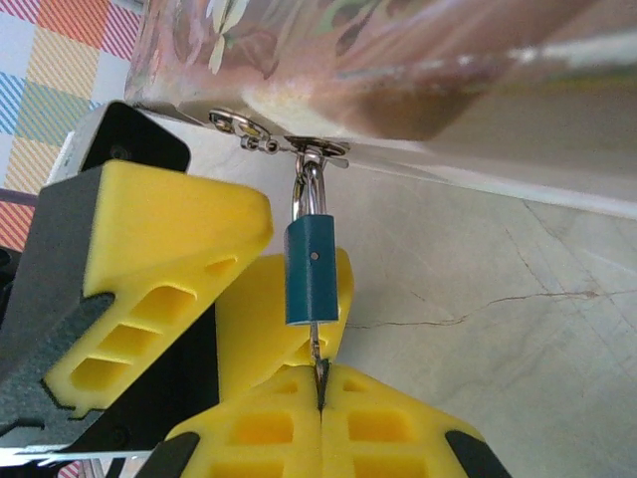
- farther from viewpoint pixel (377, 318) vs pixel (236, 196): Pixel (377, 318)
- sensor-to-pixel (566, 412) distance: 9.5 cm
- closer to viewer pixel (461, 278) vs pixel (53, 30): Pixel (461, 278)
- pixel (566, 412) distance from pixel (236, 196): 9.5 cm
